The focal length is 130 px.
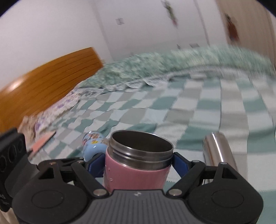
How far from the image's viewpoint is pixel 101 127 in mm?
555

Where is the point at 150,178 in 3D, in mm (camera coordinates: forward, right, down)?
(106, 10, 47)

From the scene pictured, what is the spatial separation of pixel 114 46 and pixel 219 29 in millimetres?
1822

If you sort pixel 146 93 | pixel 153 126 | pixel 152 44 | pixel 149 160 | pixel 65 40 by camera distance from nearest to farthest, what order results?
pixel 149 160
pixel 153 126
pixel 146 93
pixel 65 40
pixel 152 44

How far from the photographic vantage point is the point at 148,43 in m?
1.76

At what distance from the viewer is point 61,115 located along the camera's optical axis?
3.142ft

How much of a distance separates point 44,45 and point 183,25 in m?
1.93

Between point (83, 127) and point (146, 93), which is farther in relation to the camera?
point (146, 93)

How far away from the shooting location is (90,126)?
0.61 m

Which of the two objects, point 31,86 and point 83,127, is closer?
point 83,127

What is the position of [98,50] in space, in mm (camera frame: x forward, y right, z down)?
(1911, -713, -1309)

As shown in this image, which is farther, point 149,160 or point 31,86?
point 31,86

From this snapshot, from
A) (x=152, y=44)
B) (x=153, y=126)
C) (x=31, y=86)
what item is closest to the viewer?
(x=153, y=126)

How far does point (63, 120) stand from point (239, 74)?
47.17 inches

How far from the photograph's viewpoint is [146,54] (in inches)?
41.85

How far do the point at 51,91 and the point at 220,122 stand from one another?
5.319ft

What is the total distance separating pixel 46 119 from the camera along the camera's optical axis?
2.833 feet

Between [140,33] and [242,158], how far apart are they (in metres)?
2.16

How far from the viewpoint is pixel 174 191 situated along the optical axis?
6.0 cm

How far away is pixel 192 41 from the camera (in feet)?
4.71

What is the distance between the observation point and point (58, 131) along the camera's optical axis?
70.8 centimetres

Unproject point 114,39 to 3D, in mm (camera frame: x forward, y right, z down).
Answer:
(1943, -443, -1581)

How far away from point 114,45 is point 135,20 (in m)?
0.66
